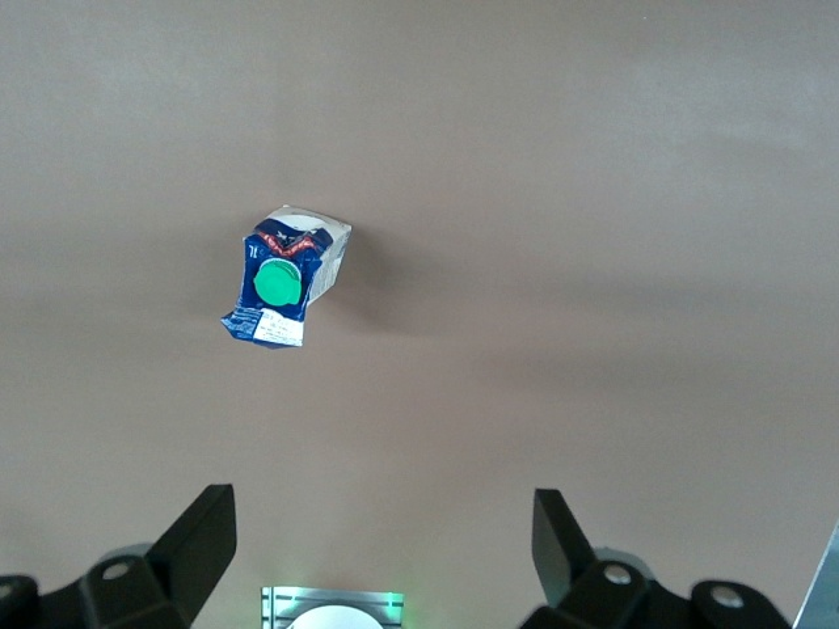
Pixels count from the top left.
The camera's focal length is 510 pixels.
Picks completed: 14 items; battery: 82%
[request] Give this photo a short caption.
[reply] Blue and white carton with green cap
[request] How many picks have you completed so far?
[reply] I have completed 14 picks so far.
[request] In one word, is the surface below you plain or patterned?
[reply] Plain
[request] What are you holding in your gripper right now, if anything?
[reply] Nothing, the gripper is empty
[request] Could you estimate how far the milk at (286, 275) is from the fingertips of the gripper? Report lengths in centimeters. Leave out the unit.
[reply] 23.8
